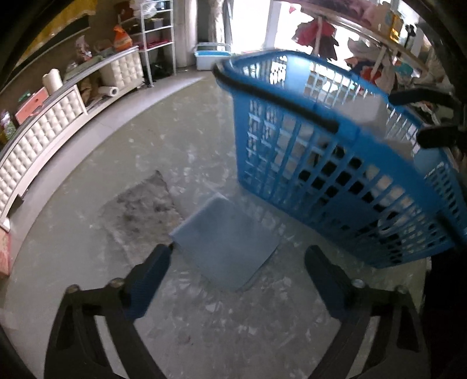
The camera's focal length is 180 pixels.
How should the grey cloth at (x=227, y=244) be displaced, using the camera's left/right, up/down and forward/back directions, so that it sits where the basket at (x=294, y=177) is? Give it in mm. -> 50 mm right, 59 mm up and 36 mm back.
Is a gripper opening of 100 mm too small to fit around the grey cloth at (x=227, y=244)? -> No.
